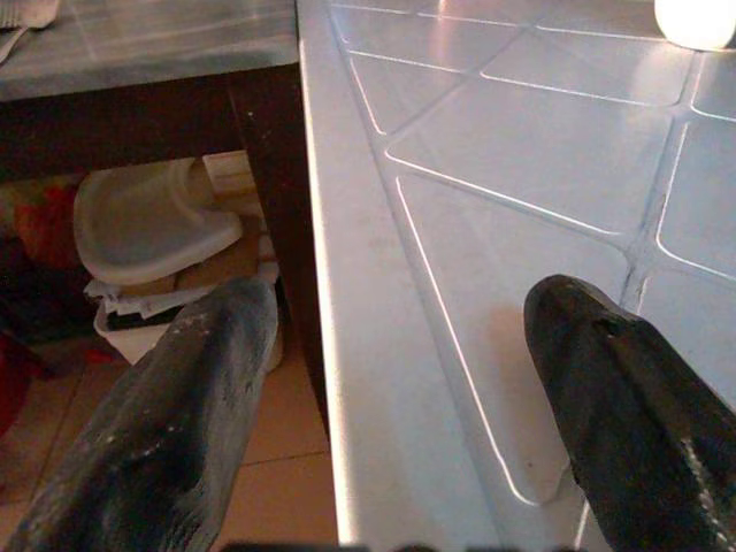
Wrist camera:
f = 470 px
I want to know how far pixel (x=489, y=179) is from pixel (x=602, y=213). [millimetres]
Estimated: 40 millimetres.
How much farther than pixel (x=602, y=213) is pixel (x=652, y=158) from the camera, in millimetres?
That's about 27 millimetres.
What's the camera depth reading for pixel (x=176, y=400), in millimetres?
Somewhere near 61 millimetres.
